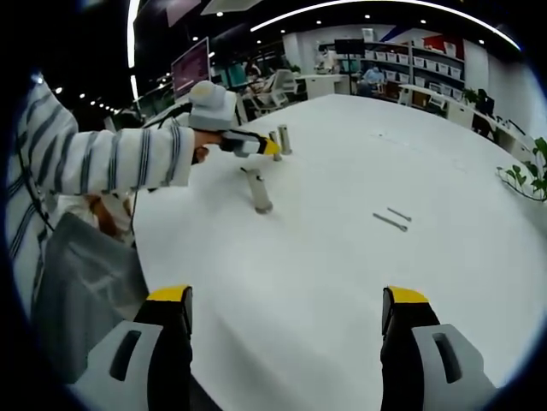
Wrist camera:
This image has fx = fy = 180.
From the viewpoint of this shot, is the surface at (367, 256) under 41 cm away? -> Yep
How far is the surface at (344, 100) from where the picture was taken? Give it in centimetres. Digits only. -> 76.7
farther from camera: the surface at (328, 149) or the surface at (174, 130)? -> surface at (328, 149)
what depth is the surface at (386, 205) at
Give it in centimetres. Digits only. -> 23.2
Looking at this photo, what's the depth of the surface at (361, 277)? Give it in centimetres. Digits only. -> 16.8
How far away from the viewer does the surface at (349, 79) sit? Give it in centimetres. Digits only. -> 280.9
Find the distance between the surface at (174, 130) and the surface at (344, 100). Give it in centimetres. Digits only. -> 84.9
